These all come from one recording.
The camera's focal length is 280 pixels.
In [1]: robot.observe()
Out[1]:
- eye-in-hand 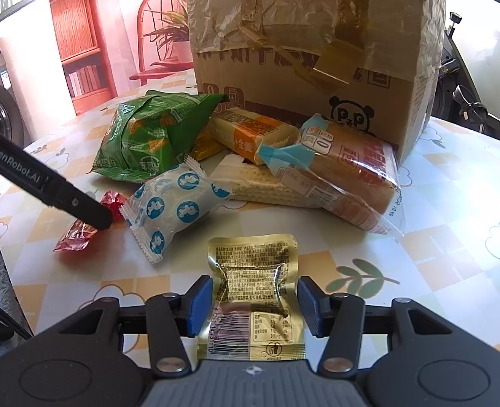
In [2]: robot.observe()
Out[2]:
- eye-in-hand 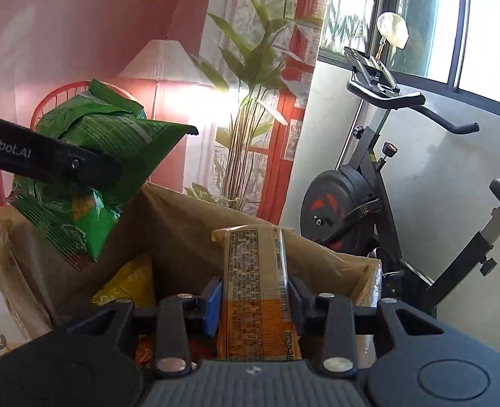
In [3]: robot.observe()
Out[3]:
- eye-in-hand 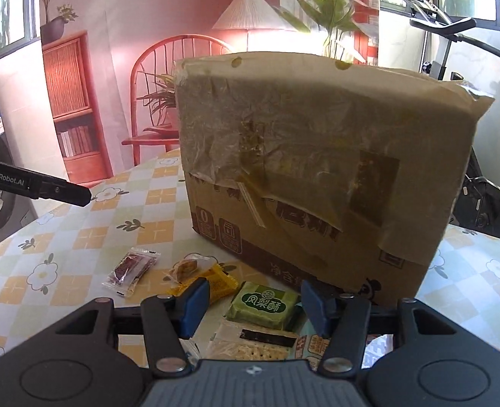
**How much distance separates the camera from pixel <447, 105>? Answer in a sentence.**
In camera coordinates, pixel <447, 105> has a depth of 0.129 meters.

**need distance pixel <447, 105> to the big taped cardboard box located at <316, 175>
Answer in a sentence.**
A straight line from pixel <447, 105> to the big taped cardboard box located at <316, 175> would be 0.112 meters long.

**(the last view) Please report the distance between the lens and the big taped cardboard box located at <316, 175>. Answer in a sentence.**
The estimated depth of the big taped cardboard box located at <316, 175> from the camera is 0.213 meters.

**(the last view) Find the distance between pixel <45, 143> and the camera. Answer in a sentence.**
Pixel <45, 143> lies at roughly 1.078 meters from the camera.

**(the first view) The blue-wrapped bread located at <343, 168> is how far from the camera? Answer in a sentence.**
The blue-wrapped bread located at <343, 168> is at a depth of 0.170 meters.

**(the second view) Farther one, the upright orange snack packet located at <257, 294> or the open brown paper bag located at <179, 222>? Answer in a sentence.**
Of the upright orange snack packet located at <257, 294> and the open brown paper bag located at <179, 222>, the one sitting further away is the open brown paper bag.

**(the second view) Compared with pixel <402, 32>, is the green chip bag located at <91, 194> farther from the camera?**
nope

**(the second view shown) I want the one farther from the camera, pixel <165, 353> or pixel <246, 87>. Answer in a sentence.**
As for pixel <165, 353> and pixel <246, 87>, the farther away is pixel <246, 87>.

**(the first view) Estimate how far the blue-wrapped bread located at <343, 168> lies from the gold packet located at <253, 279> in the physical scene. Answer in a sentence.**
The Euclidean distance from the gold packet located at <253, 279> to the blue-wrapped bread located at <343, 168> measures 0.086 meters.

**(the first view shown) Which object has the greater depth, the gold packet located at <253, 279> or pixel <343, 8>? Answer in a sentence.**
Checking the gold packet located at <253, 279> against pixel <343, 8>, the farther from the camera turns out to be pixel <343, 8>.

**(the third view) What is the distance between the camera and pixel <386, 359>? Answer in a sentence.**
Pixel <386, 359> has a depth from the camera of 0.053 meters.

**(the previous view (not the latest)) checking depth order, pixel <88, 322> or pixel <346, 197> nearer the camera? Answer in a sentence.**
The nearer to the camera, of pixel <88, 322> and pixel <346, 197>, is pixel <88, 322>.

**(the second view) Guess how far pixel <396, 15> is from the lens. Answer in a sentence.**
The depth of pixel <396, 15> is 1.101 meters.

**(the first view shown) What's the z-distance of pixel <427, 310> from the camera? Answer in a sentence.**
Along the camera's viewing axis, pixel <427, 310> is 0.073 meters out.

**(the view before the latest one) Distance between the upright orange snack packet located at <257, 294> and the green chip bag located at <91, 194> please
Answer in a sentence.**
distance from the upright orange snack packet located at <257, 294> to the green chip bag located at <91, 194> is roughly 0.116 meters

